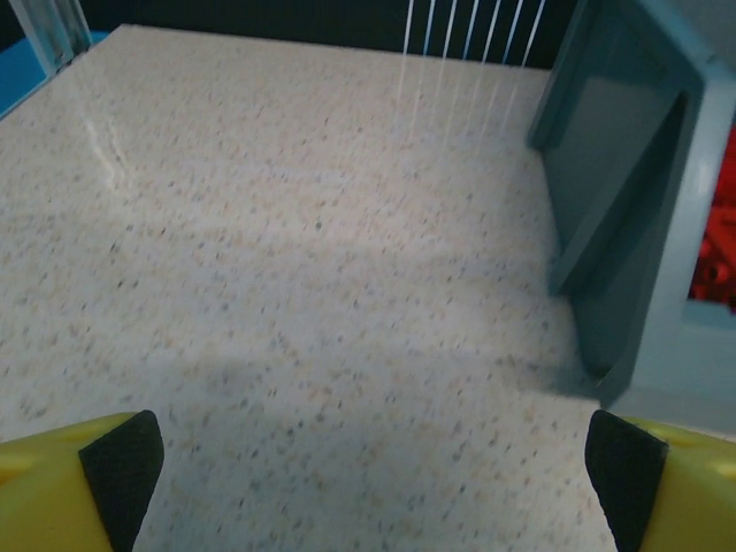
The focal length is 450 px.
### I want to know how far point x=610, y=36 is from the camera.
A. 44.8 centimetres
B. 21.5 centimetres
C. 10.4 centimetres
B

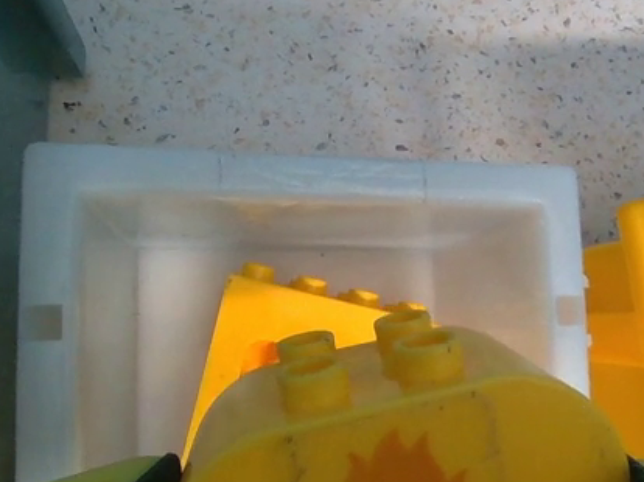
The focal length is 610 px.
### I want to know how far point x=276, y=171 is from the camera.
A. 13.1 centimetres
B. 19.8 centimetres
A

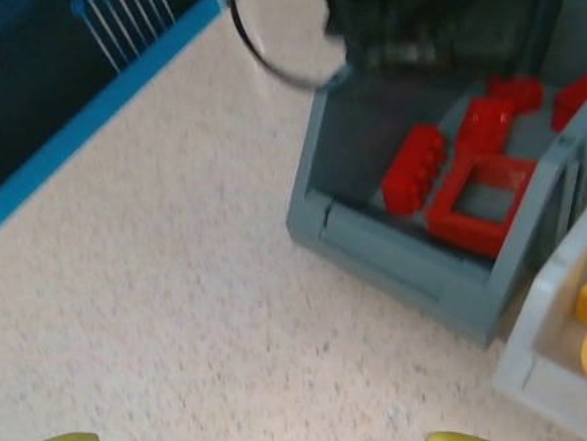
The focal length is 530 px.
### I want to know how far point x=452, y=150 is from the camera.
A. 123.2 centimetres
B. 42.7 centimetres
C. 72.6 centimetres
B

